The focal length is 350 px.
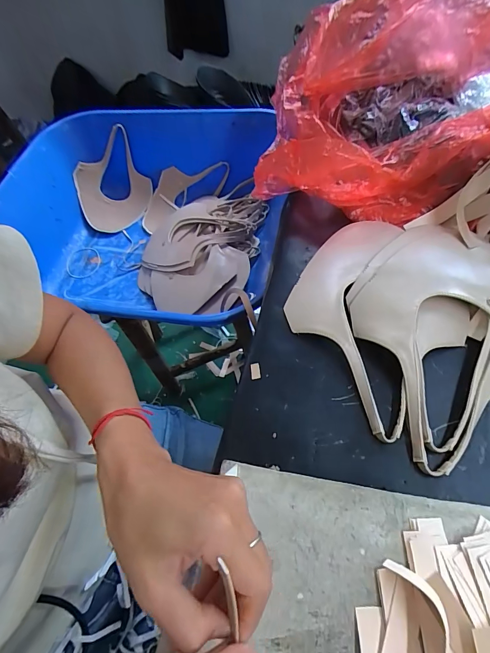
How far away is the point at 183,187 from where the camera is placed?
0.843 m

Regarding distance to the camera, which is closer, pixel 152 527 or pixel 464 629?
pixel 152 527

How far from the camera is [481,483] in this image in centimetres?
28.3

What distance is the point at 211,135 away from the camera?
2.653 feet

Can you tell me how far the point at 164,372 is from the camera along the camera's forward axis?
1022 mm

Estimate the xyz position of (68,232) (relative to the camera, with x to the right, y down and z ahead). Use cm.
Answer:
(-41.4, -22.1, 81.7)

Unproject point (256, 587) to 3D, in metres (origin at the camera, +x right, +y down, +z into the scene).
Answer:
(0.006, 0.131, 0.175)

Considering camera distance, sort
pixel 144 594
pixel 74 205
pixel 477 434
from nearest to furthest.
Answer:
pixel 144 594, pixel 477 434, pixel 74 205

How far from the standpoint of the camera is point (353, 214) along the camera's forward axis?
1.387 ft

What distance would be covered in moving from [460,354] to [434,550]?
178 mm

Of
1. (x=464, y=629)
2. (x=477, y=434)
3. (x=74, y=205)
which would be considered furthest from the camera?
(x=74, y=205)

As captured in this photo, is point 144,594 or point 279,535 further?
point 279,535

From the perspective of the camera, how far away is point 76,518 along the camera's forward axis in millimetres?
327

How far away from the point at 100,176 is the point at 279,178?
1.971ft

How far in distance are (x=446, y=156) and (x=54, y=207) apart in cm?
78.0

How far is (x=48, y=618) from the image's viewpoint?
30.3cm

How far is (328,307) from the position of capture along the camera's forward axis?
35.3cm

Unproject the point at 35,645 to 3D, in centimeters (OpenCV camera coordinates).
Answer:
(-18.2, 27.8, 30.3)

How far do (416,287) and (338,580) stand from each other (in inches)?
10.24

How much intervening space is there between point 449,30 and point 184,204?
584 millimetres

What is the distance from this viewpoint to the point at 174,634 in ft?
0.546

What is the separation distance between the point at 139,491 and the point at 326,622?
0.157 metres
